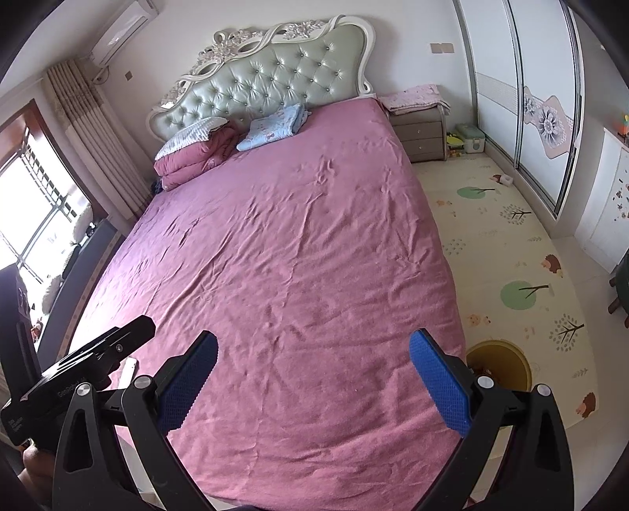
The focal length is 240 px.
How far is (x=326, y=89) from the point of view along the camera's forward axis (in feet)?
4.671

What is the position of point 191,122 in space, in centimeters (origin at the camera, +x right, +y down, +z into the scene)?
(-107.9, -125.0, 167.0)

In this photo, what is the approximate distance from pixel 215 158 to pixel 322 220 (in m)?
1.226

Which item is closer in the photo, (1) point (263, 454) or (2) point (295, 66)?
(1) point (263, 454)

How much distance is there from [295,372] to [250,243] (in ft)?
1.493

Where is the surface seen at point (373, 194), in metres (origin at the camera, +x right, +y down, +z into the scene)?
(0.185, -0.212, 0.702)

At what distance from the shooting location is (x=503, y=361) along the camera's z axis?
54.4 centimetres

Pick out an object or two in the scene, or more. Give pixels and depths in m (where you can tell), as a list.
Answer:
- round yellow bin [499,364]: 0.571 m
- cream patterned floor mat [511,243]: 0.937 m
- sliding wardrobe [523,78]

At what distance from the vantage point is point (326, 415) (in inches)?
14.39

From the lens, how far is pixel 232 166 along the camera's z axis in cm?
135.2

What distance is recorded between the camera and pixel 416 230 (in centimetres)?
57.1

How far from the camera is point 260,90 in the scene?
146.1cm

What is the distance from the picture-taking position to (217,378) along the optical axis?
1.595 feet

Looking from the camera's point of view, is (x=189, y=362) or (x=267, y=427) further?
(x=267, y=427)

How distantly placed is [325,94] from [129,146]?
199.8cm

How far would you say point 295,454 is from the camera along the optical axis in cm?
32.6

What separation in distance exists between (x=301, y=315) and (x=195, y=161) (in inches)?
59.41

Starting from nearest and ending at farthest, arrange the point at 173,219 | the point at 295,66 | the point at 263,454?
the point at 263,454 → the point at 173,219 → the point at 295,66
